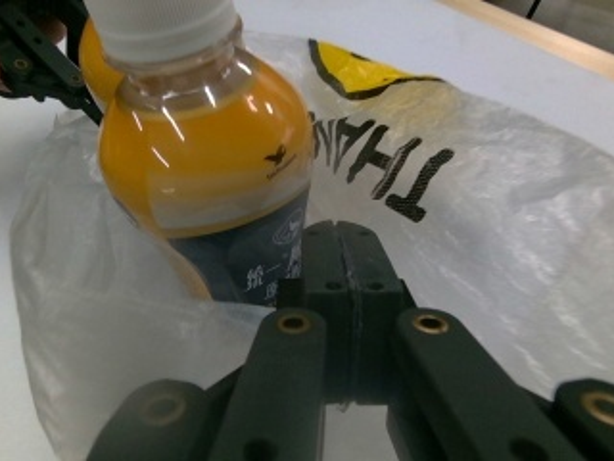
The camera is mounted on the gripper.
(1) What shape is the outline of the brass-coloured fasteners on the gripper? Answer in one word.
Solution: Round
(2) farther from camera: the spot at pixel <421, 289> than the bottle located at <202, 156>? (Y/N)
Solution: Y
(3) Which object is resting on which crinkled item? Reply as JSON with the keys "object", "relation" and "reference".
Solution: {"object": "bottle", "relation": "on", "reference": "plastic bag"}
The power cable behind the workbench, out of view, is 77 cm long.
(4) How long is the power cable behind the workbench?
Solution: 77 cm long
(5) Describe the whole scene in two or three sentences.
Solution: A bottle of orange-coloured drink with a white cap and a dark label stands on a crinkled translucent plastic bag, which lies on a pale surface. The bag has dark printed lettering and a yellow graphic. The black jaws of a gripper reach in from the bottom edge, and another dark mechanical part is at the upper left.
